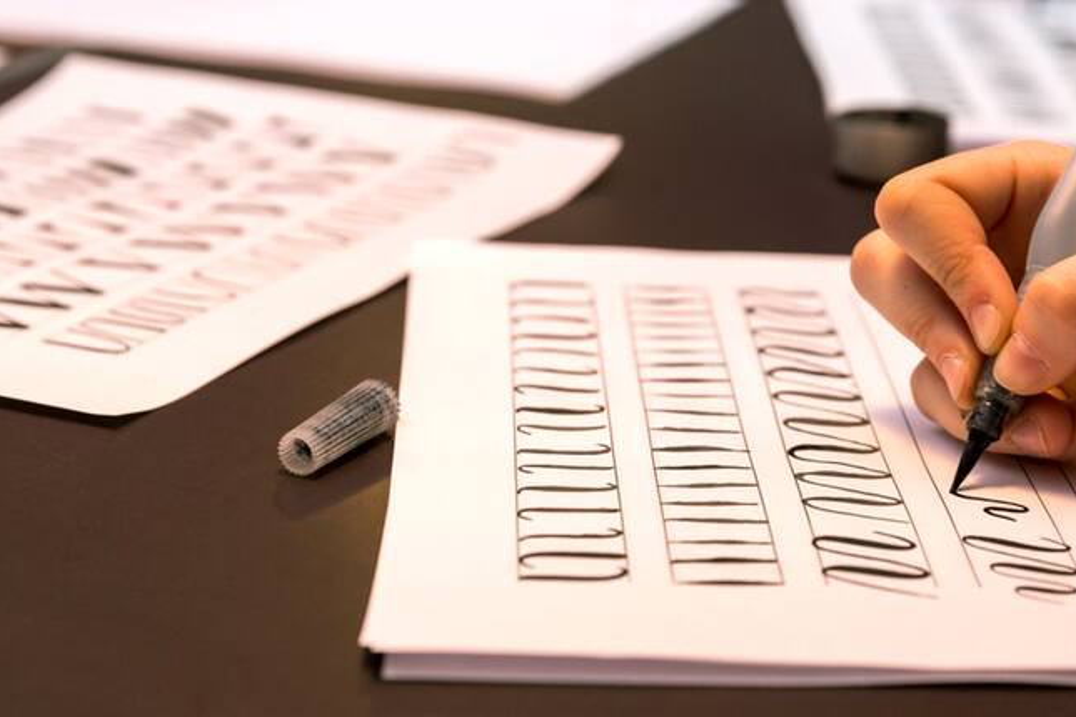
The white paper sheet at (788, 504) sits 21 inches from the camera.
From the viewpoint of this photo, the ribbed metal cap at (339, 427) is 21 inches away.
The distance of the ribbed metal cap at (339, 427) from the point at (1040, 612) is about 6 inches.
The picture puts the point at (656, 204) at a depth of 29 inches.
The camera is separated from the point at (494, 172) by 30 inches.
Between the white paper sheet at (788, 504) and the point at (656, 204), the distance is 9 inches.
In the real scene, the point at (756, 606) and the point at (494, 172) are separated by 12 inches, point to point.
The scene depth at the point at (1040, 612) is 19 inches.
